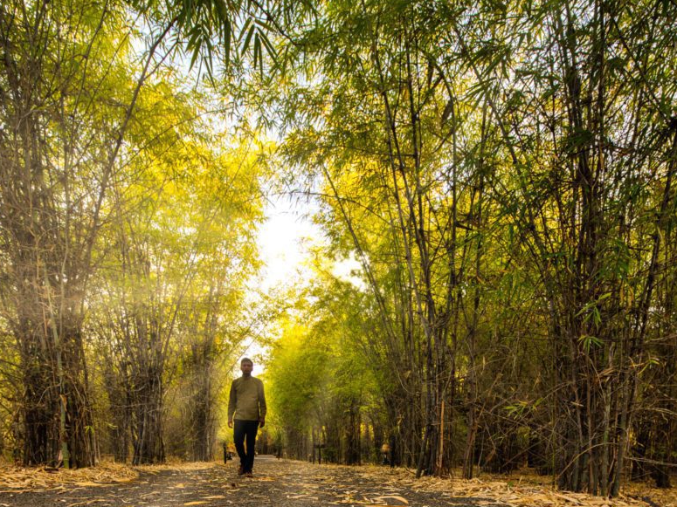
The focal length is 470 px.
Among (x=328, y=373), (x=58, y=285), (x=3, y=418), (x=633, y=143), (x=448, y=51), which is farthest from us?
(x=328, y=373)

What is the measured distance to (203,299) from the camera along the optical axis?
843cm

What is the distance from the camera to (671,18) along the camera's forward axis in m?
2.31

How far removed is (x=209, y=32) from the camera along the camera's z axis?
1.81 meters

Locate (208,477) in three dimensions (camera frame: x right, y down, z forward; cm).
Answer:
(-128, 224, 475)

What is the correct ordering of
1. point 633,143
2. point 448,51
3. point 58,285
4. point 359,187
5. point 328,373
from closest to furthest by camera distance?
point 633,143 < point 448,51 < point 58,285 < point 359,187 < point 328,373

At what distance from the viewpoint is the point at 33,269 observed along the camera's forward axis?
4.03 m

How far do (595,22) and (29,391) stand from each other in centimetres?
504

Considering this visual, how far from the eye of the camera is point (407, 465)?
6.84m

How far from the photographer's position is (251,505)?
2779mm

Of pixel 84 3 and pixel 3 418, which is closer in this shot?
pixel 84 3

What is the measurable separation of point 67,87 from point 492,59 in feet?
11.2

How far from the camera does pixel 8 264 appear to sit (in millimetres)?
4040

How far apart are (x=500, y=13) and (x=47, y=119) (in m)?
3.64

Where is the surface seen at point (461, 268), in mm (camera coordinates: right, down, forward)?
(1073, 129, 3979)

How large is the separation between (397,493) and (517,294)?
5.45ft

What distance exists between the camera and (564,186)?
292 centimetres

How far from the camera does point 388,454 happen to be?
8.78 metres

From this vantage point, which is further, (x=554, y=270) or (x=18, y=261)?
(x=18, y=261)

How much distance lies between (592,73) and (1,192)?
4426 millimetres

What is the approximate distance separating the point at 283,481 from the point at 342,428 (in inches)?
338

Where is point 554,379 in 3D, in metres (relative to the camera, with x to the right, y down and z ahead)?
(1.75, 1.02, 3.68)

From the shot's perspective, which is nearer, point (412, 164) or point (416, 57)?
point (416, 57)
